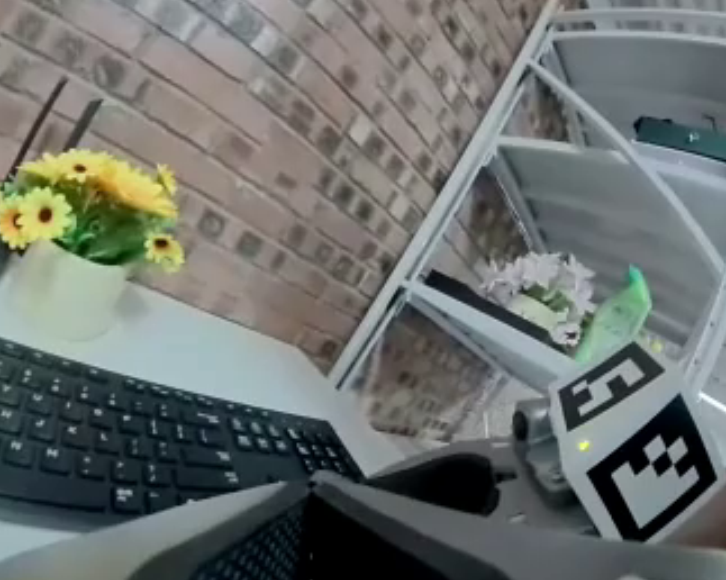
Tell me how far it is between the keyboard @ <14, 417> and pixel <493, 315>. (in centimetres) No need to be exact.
72 cm.

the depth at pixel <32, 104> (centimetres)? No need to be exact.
30 cm.

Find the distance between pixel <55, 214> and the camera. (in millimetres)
174 mm.

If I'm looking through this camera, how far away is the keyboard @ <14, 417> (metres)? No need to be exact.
0.11 m.

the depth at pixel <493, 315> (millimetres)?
676 mm.

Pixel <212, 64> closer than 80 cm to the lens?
Yes.

